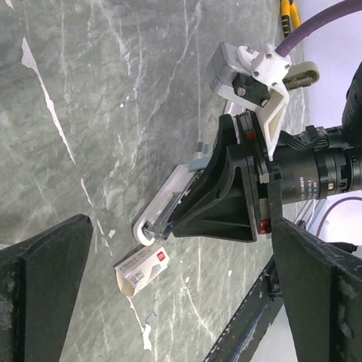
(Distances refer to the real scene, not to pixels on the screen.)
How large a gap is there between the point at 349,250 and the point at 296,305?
21.58 inches

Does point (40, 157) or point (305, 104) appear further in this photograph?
point (305, 104)

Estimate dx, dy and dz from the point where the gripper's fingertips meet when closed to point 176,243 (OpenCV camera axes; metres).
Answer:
(-0.004, 0.056, 0.240)

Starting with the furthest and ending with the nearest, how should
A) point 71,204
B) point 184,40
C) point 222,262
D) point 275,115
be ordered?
point 222,262 → point 184,40 → point 71,204 → point 275,115

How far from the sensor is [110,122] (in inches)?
11.93

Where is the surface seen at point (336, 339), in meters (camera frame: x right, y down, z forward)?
(0.040, 0.041, 0.081)

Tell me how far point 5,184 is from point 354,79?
0.810 ft

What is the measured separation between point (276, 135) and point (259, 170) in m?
0.027

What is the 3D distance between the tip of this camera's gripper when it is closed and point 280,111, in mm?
115

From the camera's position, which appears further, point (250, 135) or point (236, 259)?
point (236, 259)

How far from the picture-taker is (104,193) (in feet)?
0.993

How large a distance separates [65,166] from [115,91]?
0.282 feet

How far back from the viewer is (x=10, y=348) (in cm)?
8.6

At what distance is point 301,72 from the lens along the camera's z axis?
0.402 meters

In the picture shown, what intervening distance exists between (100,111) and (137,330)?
0.228 metres

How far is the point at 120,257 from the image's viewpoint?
0.322 metres

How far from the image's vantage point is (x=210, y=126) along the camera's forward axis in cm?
42.8

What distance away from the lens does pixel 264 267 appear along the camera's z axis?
23.15 inches

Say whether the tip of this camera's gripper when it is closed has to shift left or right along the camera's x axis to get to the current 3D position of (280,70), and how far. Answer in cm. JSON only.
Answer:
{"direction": "right", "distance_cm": 6.0}

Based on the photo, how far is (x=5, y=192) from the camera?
0.235 m

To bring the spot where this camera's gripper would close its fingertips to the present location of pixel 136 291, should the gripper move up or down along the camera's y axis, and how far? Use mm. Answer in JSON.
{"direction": "down", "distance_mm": 87}

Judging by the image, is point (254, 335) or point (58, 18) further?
point (254, 335)

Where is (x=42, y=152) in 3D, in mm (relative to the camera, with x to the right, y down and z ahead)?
(-107, -22, 255)

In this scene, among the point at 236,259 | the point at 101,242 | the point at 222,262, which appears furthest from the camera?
the point at 236,259

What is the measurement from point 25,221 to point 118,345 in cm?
16.4

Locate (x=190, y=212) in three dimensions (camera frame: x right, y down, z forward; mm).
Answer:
(9, 29, 300)

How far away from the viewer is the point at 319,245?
0.102 metres
